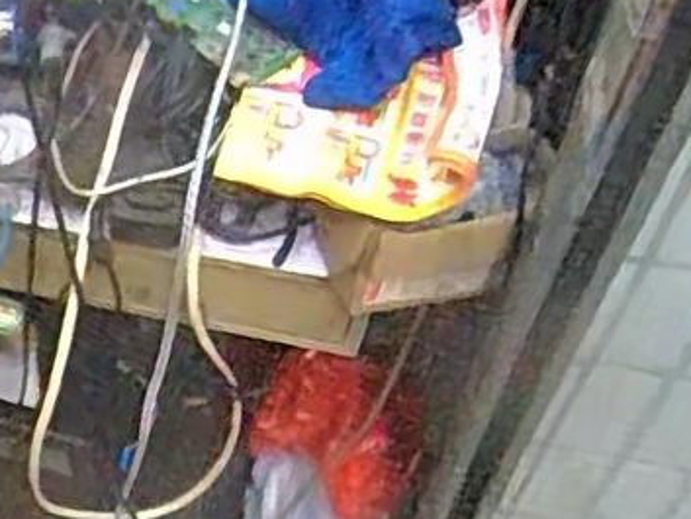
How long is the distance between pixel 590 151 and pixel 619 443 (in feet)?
0.847

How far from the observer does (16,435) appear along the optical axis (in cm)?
105.1

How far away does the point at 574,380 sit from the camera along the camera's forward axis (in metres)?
0.785

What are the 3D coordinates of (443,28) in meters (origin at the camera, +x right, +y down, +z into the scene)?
(0.060, -0.147, 0.727)

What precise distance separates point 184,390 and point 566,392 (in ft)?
0.991

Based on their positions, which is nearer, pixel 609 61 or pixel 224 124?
pixel 609 61

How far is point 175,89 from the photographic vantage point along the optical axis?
769 mm

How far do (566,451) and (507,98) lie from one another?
0.268 m

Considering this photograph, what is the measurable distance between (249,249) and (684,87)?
311mm

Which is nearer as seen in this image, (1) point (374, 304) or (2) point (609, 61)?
(2) point (609, 61)

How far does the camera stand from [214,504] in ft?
4.444

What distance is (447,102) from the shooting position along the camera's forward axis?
728 millimetres

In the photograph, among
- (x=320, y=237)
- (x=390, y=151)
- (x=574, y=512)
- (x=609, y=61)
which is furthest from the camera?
(x=574, y=512)

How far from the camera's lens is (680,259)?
678mm

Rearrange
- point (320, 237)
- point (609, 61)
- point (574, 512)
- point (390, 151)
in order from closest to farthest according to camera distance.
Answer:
point (609, 61) → point (390, 151) → point (320, 237) → point (574, 512)

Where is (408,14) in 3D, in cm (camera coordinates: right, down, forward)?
(3.8, -15.6, 72.5)

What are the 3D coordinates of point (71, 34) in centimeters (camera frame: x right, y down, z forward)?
(-20.2, -16.8, 80.1)

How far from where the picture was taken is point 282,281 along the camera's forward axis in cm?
78.9

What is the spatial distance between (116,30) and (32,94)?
8.0 centimetres

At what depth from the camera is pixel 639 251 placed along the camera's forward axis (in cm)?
67.6

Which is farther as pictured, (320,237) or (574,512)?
(574,512)

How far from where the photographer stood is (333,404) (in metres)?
1.109

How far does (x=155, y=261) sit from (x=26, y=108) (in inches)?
6.21
